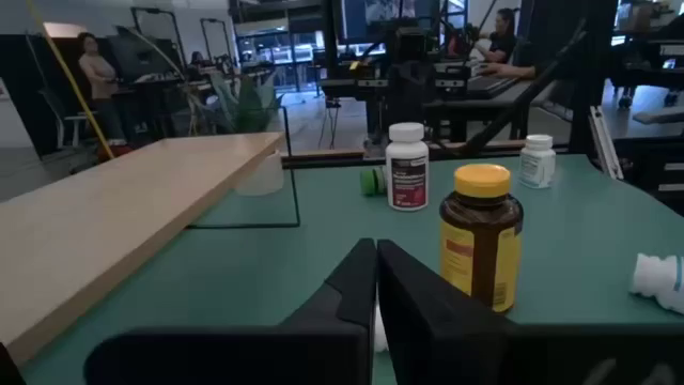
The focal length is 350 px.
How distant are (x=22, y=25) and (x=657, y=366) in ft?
17.353

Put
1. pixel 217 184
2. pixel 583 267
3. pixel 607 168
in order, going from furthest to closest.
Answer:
pixel 607 168, pixel 583 267, pixel 217 184

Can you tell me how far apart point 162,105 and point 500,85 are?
4121 mm

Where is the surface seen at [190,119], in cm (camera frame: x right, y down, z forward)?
(-194.7, -96.4, 434.9)

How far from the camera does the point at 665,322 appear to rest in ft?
0.985

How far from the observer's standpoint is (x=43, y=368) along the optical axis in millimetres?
320

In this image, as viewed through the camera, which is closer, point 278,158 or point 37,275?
point 37,275

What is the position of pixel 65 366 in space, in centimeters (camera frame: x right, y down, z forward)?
(-26.1, 15.9, 32.0)

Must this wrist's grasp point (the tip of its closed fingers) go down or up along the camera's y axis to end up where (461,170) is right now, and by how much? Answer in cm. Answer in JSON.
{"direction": "up", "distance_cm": 4.1}

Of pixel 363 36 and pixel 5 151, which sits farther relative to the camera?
pixel 5 151

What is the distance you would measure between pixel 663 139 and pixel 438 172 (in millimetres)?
456

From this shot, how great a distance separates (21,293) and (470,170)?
0.311 meters

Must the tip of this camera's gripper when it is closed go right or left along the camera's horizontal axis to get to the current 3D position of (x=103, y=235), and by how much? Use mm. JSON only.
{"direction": "left", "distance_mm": 173}

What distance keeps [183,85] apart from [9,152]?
6.844ft

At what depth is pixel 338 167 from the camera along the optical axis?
781mm

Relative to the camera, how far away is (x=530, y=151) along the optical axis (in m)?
0.568

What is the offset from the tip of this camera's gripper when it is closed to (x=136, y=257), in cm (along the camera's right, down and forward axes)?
(-13.7, 1.8, 10.0)

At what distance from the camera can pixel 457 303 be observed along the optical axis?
2.57 inches

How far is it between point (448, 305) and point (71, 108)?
17.004 ft

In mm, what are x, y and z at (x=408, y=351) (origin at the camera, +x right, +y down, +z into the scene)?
(13, 33, 72)

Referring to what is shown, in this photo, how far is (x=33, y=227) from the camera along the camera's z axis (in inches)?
9.94

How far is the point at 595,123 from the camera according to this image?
25.21 inches

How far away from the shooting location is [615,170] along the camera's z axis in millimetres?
600

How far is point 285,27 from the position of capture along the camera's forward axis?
3.797 m

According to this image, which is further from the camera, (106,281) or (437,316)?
(106,281)

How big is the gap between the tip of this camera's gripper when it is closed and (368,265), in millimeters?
26

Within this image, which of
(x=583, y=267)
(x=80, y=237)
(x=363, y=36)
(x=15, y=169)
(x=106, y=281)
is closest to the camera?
(x=106, y=281)
